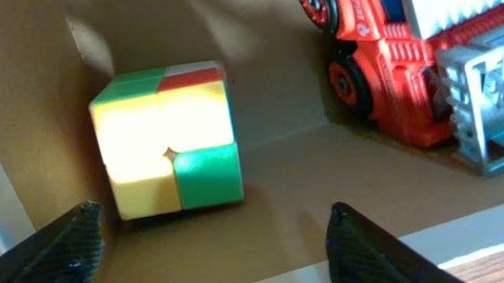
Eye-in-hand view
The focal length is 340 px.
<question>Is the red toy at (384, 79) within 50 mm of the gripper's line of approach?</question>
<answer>No</answer>
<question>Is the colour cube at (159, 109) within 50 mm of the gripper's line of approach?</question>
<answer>Yes</answer>
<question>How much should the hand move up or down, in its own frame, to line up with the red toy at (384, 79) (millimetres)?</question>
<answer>21 up</answer>
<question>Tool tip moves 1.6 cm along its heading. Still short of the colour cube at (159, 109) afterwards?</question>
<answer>Yes</answer>
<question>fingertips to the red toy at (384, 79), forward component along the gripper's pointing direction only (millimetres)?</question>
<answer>54</answer>
